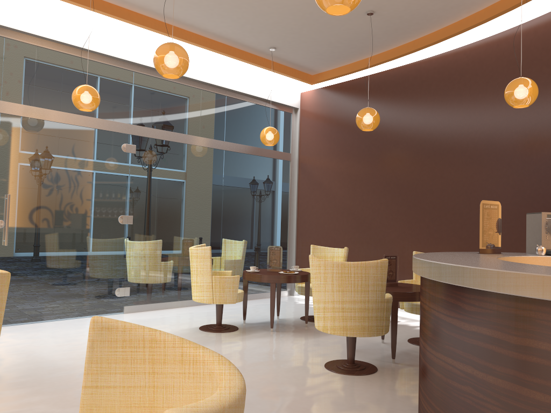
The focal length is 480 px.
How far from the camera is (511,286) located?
201 cm

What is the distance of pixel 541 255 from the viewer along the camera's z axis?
12.0 ft

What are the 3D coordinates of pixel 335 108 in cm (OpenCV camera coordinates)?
(105, -171, 833)

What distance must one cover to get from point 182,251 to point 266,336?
235 centimetres

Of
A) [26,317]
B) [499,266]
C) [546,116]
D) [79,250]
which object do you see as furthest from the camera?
[79,250]

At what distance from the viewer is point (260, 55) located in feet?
25.1

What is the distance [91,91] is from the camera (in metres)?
5.23

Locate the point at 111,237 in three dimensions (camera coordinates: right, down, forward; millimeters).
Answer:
(-2235, 428, 6488)

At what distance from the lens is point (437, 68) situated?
6.83 m

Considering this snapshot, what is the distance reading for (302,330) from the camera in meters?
5.83

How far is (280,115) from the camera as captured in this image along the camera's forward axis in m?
8.72

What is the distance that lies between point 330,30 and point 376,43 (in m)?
0.83

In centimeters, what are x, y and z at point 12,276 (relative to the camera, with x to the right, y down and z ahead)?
(-311, 83, 565)

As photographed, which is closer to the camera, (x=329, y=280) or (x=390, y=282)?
(x=329, y=280)

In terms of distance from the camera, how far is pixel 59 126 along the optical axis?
604cm

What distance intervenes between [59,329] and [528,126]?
5.97 m

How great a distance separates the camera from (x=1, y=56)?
5.60m

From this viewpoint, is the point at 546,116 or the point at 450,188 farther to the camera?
the point at 450,188

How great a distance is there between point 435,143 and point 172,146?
3837 mm

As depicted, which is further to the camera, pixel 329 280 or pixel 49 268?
pixel 49 268

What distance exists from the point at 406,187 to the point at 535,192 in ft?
6.44

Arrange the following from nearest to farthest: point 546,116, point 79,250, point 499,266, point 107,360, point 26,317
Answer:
point 107,360, point 499,266, point 546,116, point 26,317, point 79,250

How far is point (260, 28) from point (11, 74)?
3204mm
